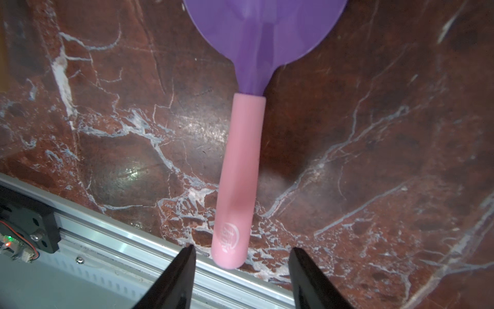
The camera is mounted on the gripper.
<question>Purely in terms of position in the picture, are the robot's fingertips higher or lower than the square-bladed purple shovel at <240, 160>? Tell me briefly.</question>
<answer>The robot's fingertips are lower in the picture.</answer>
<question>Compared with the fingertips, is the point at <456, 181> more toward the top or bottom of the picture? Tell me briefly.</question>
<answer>The point at <456, 181> is nearer the top of the picture than the fingertips.</answer>
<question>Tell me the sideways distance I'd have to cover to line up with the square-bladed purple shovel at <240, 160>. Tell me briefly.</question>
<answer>About 0.1 cm to the left.</answer>
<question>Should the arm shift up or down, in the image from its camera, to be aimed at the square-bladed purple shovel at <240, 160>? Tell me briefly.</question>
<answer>Move the hand up.</answer>
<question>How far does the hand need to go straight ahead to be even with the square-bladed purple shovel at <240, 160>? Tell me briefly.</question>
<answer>Close to 2.0 cm.</answer>
